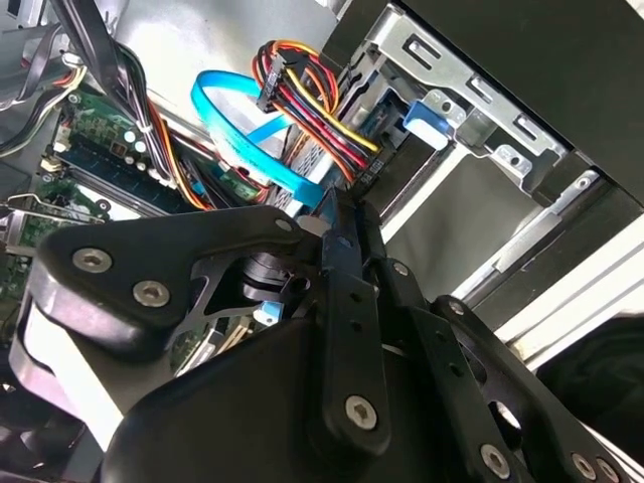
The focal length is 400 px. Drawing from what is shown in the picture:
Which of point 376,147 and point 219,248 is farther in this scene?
point 376,147

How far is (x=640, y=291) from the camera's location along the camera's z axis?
399 millimetres

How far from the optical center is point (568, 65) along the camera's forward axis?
0.12 m

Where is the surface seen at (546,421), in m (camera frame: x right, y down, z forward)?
(0.049, 0.040, 0.086)

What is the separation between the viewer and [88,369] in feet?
0.21

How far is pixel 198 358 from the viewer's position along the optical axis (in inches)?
12.55

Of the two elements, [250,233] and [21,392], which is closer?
[250,233]

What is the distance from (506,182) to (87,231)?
198 mm

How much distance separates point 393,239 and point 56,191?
26.9cm

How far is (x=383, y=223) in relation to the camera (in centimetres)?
17.5

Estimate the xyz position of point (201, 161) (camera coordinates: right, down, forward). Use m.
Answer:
(-0.077, -0.051, 0.261)

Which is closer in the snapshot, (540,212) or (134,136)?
(540,212)

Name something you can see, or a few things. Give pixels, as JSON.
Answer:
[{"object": "light-blue flat cable", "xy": [243, 141]}]

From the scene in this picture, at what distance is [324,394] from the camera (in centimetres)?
6.4

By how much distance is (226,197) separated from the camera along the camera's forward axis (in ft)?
0.86

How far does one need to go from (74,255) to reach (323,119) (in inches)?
4.12

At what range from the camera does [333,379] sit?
67 mm

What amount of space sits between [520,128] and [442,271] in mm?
116
